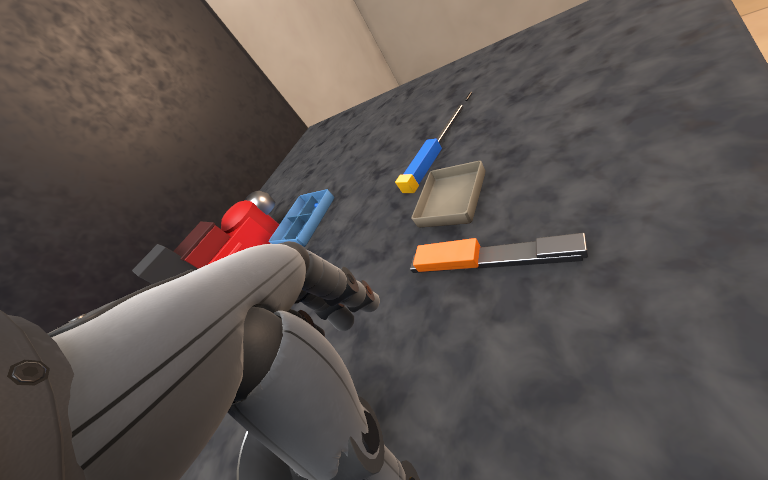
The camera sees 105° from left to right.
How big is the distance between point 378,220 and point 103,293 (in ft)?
3.195

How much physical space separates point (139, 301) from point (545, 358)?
0.329 meters

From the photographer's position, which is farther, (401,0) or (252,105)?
(401,0)

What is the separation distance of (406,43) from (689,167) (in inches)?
105.79

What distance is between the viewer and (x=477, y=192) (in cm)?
47.7

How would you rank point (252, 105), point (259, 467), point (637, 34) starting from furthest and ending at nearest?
point (252, 105) > point (637, 34) > point (259, 467)

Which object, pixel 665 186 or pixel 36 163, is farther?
pixel 36 163

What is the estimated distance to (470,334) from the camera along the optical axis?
1.148ft

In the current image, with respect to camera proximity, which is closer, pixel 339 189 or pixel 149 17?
pixel 339 189

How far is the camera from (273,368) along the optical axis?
0.076m

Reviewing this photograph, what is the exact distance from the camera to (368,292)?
193 millimetres

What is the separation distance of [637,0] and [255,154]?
1344mm

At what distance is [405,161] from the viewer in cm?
68.6

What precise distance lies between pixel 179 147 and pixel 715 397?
4.752 feet

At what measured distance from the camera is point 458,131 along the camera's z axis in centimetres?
64.4

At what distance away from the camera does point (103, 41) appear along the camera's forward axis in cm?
97.8

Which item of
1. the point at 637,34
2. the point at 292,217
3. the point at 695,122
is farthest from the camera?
the point at 292,217

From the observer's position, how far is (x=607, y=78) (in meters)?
0.497

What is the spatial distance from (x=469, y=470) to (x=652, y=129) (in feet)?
1.520

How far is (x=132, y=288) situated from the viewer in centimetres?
100.7

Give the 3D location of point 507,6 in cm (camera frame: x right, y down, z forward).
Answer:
(86.0, -162.6, 207.7)

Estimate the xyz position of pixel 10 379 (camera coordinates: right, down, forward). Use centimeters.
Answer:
(-4.9, 1.8, 3.9)

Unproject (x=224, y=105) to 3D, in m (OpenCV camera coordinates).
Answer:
(-0.680, -0.573, 1.271)
